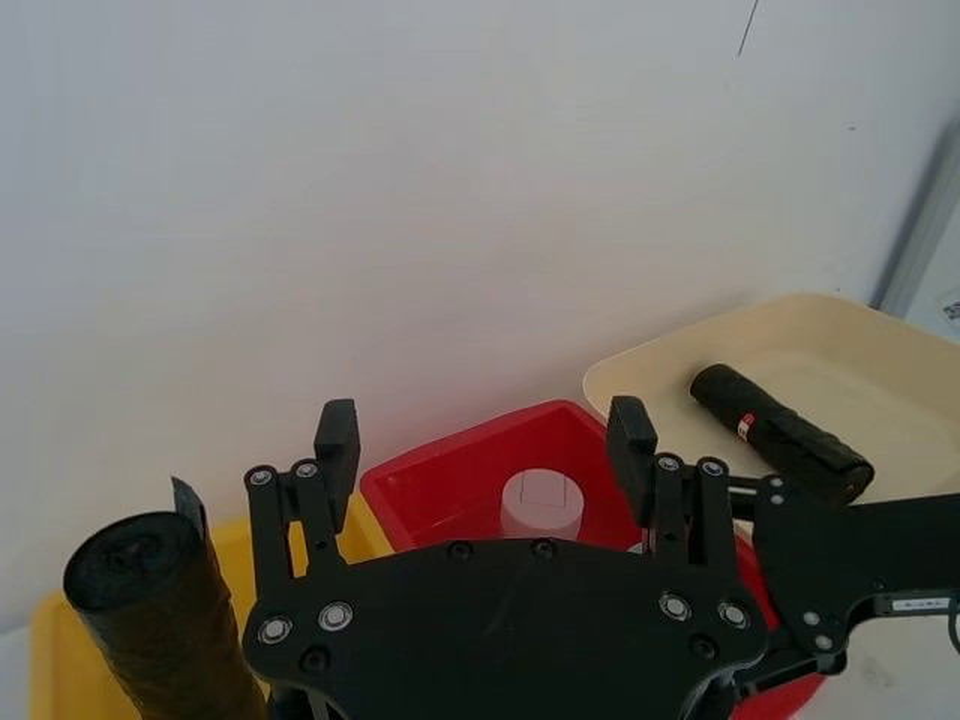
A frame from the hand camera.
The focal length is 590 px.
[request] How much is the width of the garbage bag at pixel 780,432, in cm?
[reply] ~5.2 centimetres
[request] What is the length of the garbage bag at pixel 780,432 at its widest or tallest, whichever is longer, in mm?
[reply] ~175 millimetres
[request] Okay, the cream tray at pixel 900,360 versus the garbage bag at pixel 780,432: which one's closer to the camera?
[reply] the garbage bag
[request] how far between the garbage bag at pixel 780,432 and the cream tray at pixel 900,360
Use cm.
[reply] ~22.4 centimetres
